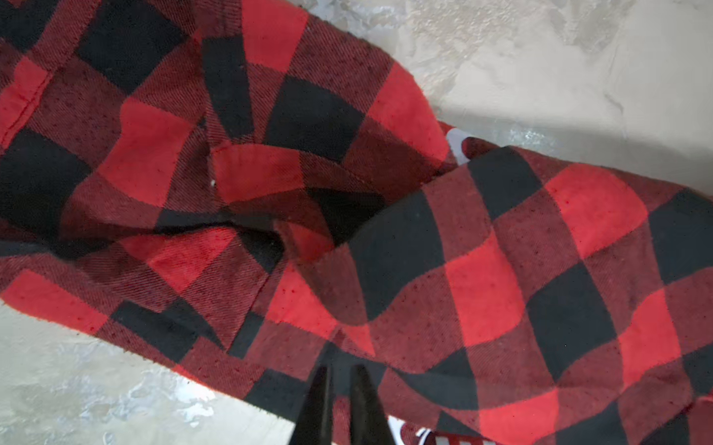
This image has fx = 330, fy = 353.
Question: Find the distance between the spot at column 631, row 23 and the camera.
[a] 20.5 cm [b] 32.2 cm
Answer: a

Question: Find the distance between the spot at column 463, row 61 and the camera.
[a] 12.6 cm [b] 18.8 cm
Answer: b

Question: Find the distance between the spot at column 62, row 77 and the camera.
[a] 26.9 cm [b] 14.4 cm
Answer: b

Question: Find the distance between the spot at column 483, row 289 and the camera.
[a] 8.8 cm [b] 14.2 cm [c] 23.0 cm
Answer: b

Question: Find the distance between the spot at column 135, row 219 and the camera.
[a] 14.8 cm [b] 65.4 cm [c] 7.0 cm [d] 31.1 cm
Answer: a

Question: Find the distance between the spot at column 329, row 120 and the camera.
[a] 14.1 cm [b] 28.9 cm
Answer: a

